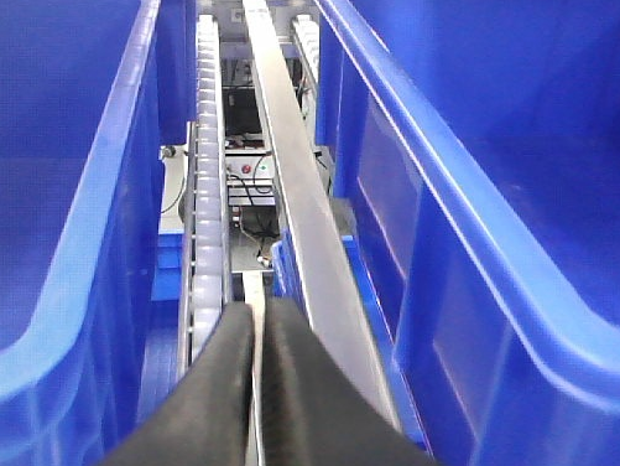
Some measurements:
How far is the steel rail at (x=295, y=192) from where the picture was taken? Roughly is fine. Somewhere near 0.48m.
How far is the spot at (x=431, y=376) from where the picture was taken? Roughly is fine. Somewhere near 0.33m.
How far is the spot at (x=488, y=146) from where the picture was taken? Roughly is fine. Somewhere near 0.63m.
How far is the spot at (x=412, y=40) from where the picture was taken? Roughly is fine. Somewhere near 0.57m.
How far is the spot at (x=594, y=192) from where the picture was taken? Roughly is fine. Somewhere near 0.57m.
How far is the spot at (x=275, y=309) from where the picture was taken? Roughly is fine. Somewhere near 0.11m.
